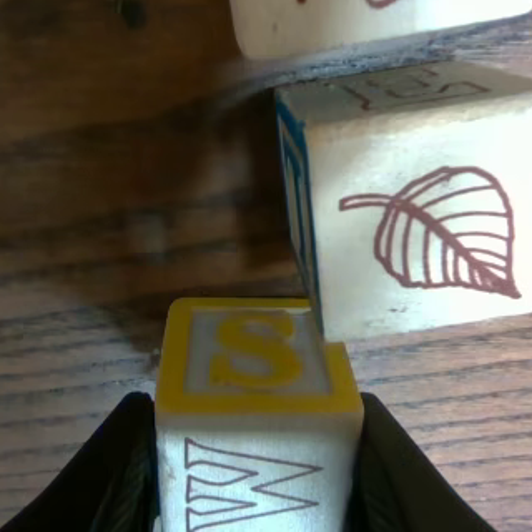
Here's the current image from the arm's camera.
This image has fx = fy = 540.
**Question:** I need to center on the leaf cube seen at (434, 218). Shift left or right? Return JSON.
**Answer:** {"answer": "right"}

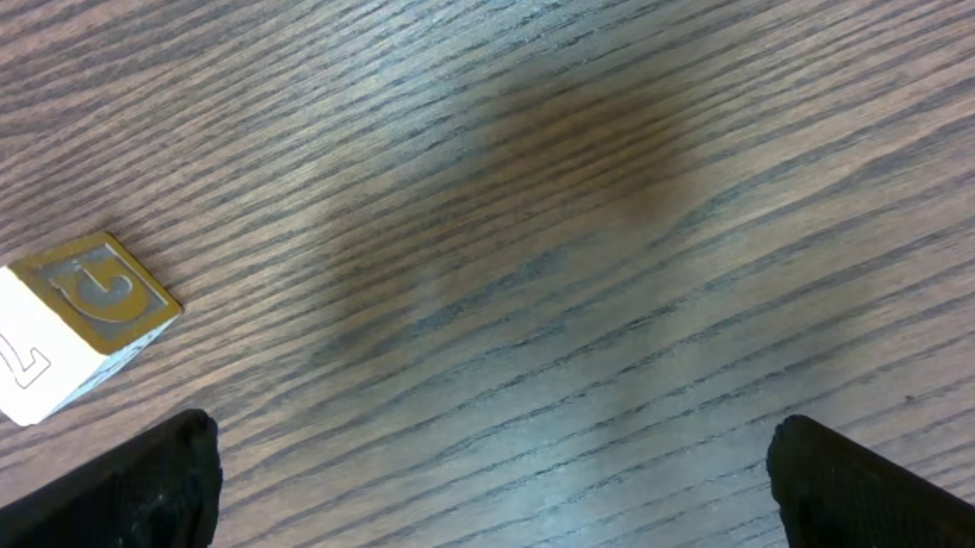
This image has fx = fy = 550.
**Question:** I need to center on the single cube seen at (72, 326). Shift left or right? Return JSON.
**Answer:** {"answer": "left"}

